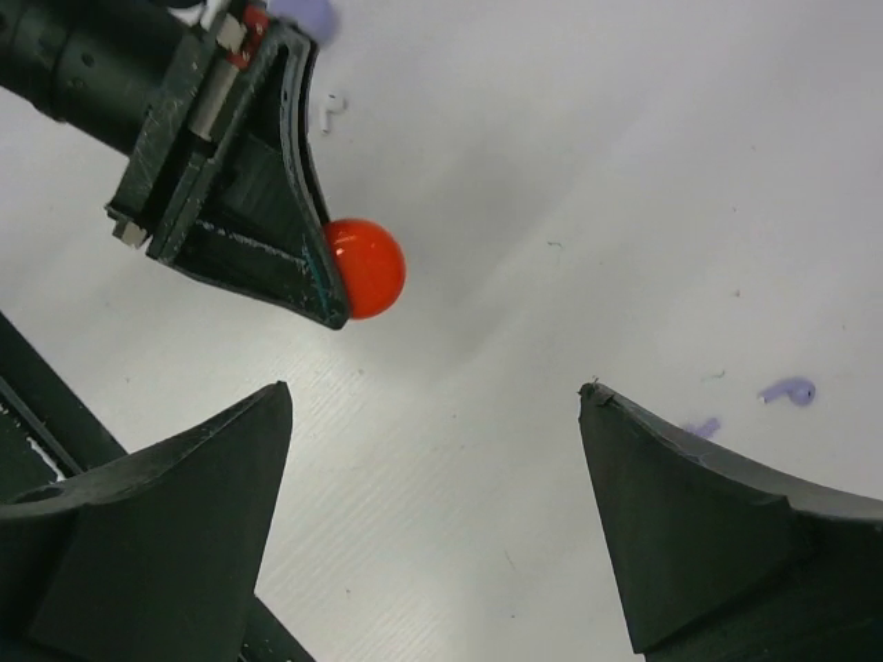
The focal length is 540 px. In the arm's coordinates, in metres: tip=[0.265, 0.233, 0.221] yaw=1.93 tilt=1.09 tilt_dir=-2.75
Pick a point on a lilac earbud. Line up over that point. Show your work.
Lilac earbud: pixel (798, 389)
Spot straight below the gripper: (457, 422)
Gap right in the picture ≈ 0.218 m
Gap up in the picture ≈ 0.020 m
Picture right, in the arm's axes = (cos(yaw), sin(yaw)) = (cos(1.93), sin(1.93)) = (-0.352, 0.936)
Picture up, in the arm's axes = (-sin(yaw), cos(yaw)) = (-0.936, -0.352)
Move = gap right × picture right + gap up × picture up = 0.218 × (-0.352, 0.936) + 0.020 × (-0.936, -0.352) = (-0.095, 0.197) m
Target = tip + move = (0.265, 0.233) + (-0.095, 0.197) = (0.170, 0.430) m
Length of the move = √((-0.095)² + 0.197²) = 0.219 m
Lined up already (within 0.02 m)? 0.219 ≥ 0.02, so no
